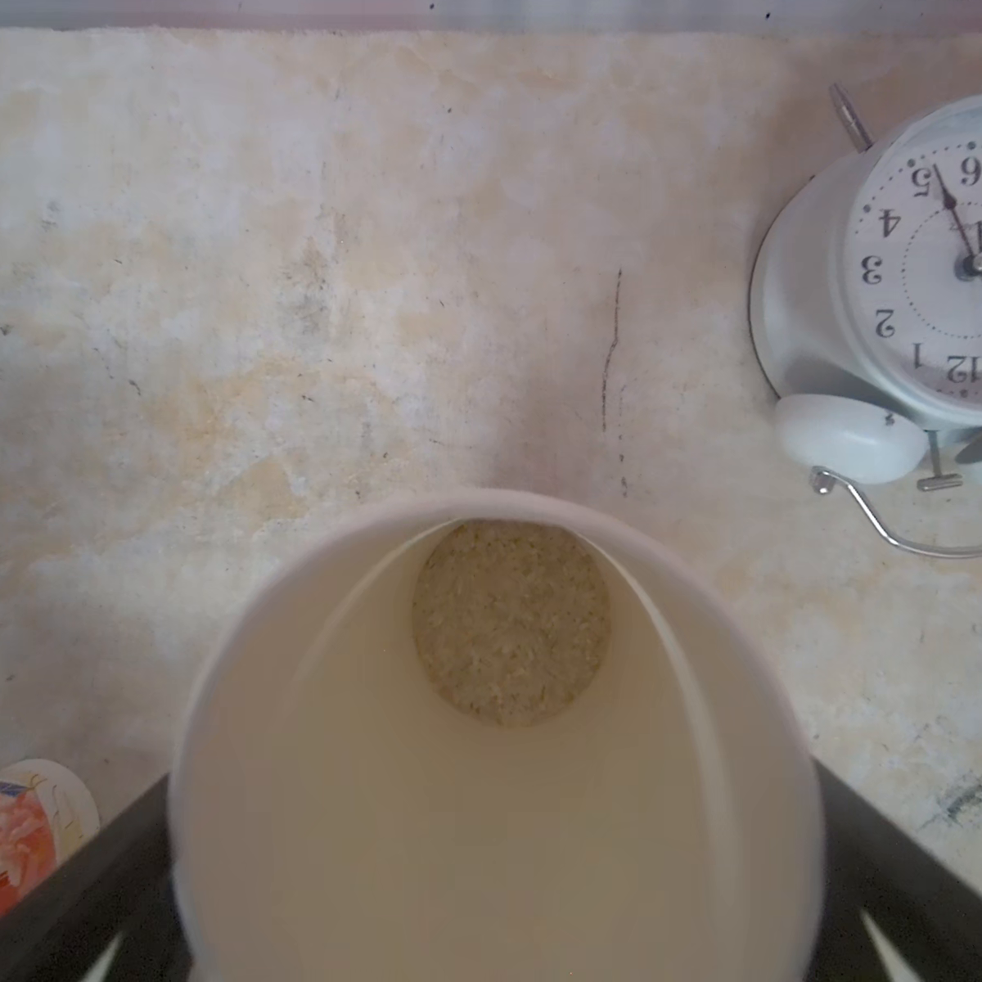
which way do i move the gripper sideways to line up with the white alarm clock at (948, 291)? right
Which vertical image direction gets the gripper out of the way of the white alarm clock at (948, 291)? down
